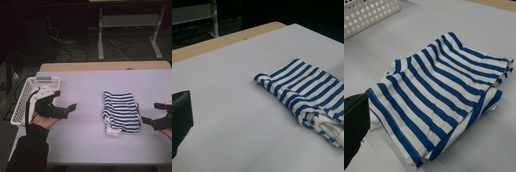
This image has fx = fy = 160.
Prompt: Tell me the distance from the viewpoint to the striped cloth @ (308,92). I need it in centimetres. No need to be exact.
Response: 34

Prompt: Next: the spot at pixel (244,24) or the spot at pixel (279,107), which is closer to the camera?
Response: spot at pixel (279,107)

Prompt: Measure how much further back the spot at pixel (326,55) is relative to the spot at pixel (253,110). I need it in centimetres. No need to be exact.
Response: 19

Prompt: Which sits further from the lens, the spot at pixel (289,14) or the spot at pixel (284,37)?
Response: spot at pixel (289,14)

